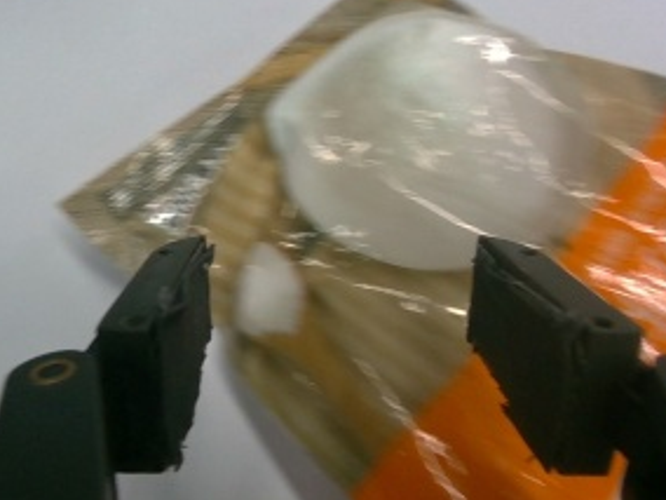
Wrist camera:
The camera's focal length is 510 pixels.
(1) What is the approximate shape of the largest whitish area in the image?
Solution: Rounded, roughly oval
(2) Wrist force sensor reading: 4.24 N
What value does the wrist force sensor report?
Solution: 4.24 N
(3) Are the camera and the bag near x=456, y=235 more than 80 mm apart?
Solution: Yes.
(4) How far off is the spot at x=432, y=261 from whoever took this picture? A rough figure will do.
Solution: Depth: 132 mm.
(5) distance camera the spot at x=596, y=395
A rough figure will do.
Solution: About 70 mm from the camera.
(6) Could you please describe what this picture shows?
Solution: A shiny plastic packet with brown and orange areas and whitish patches lies on a pale surface between two dark gripper fingers.
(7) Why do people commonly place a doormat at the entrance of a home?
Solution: A doormat allows people to wipe dirt and moisture from their shoes before entering.
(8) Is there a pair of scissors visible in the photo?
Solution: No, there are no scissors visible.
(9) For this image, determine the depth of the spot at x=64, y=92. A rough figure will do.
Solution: Looks like 171 mm.
